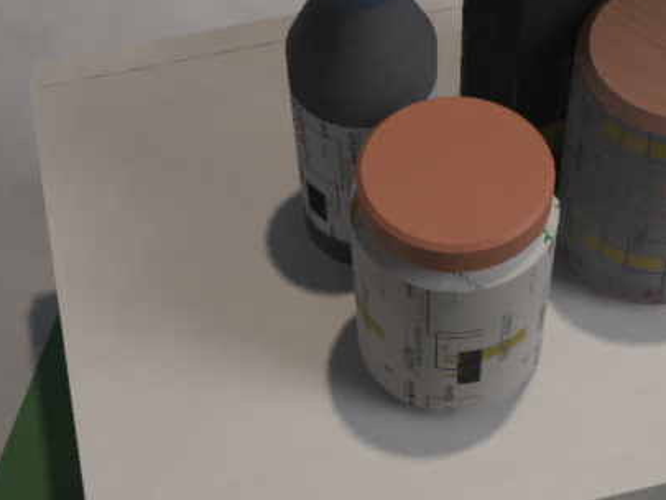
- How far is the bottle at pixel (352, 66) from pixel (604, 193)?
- approx. 10.3 centimeters
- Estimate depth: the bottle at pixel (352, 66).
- approx. 48.6 centimeters
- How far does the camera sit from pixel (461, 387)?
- approx. 51.1 centimeters
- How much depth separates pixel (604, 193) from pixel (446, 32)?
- approx. 13.7 centimeters
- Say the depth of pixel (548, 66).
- approx. 52.7 centimeters
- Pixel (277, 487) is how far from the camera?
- approx. 51.9 centimeters
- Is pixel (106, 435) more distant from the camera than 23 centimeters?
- yep
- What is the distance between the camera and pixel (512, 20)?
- approx. 50.7 centimeters
